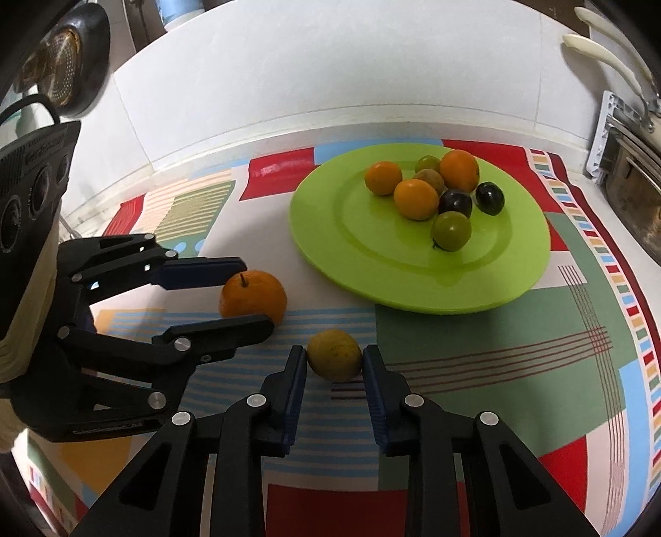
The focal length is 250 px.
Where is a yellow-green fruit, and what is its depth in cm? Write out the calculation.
Pixel: (334, 353)
Endpoints: (331, 329), (337, 381)
Size in pixels = sqrt((337 - 331)**2 + (381 - 329)**2) = 52 px
Actual size ~ 2.4 cm
Depth = focal length * actual size / size in pixels = 250 * 2.4 / 52 = 11.5 cm
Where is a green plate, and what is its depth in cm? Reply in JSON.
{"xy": [350, 231], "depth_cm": 18.9}
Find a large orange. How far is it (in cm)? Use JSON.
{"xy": [251, 291], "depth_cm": 12.8}
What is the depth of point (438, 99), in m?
0.23
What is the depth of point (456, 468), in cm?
8.9
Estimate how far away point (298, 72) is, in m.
0.21
